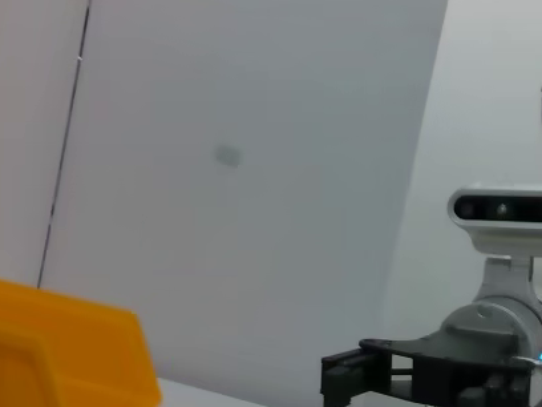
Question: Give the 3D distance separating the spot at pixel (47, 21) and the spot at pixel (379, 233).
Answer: about 42.5 cm

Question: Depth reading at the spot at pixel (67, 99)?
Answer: about 94.4 cm

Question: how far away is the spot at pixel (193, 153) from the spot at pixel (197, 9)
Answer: about 16.2 cm

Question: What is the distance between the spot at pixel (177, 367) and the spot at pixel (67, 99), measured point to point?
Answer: about 33.9 cm

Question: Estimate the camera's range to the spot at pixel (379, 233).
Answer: about 89.0 cm

